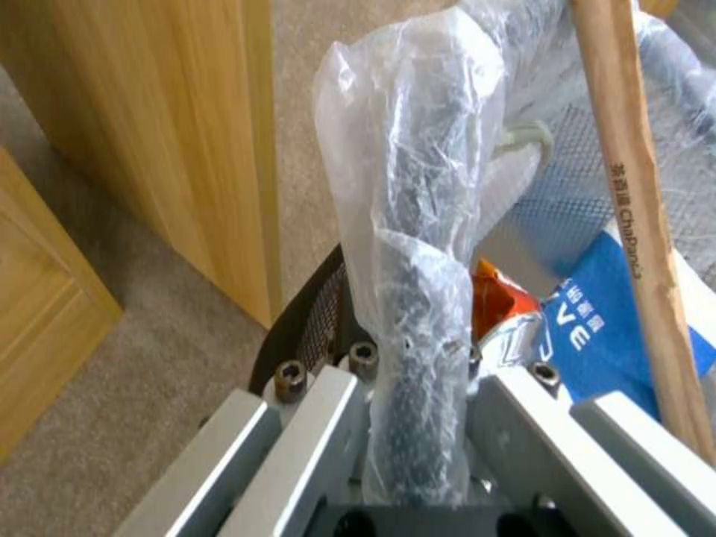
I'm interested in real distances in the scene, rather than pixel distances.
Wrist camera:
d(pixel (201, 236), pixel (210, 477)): 0.375 meters.
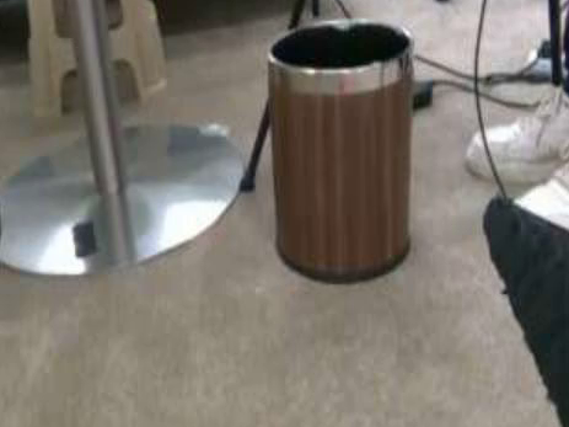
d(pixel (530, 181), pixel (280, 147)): 0.497 meters.
